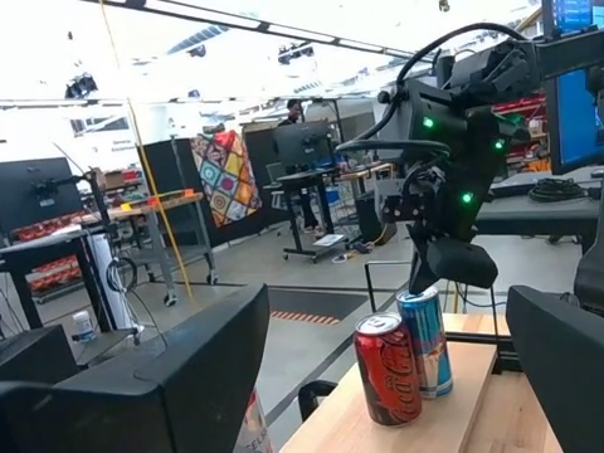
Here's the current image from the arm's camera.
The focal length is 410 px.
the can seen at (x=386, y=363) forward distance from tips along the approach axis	11.0 in.
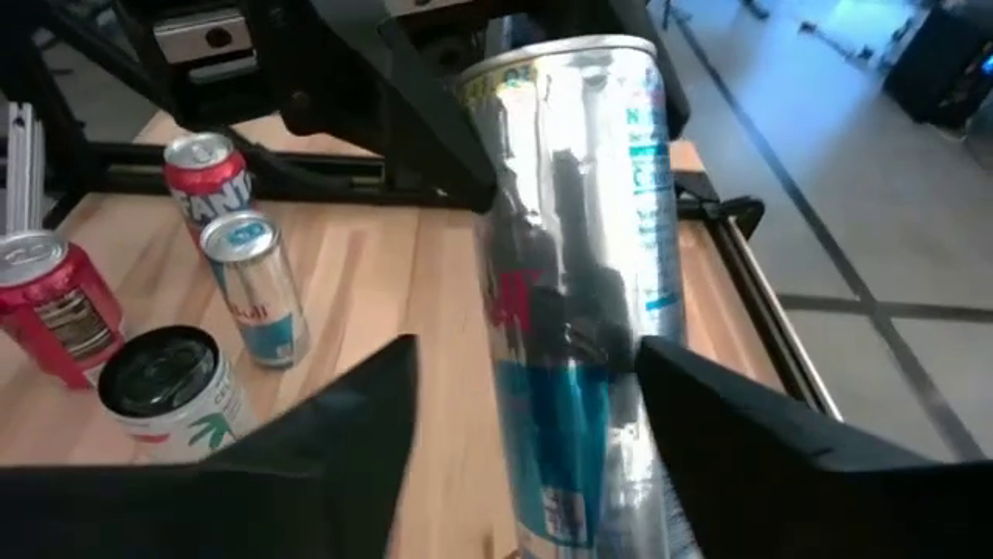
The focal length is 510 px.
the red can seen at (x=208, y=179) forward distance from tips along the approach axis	13.4 in.
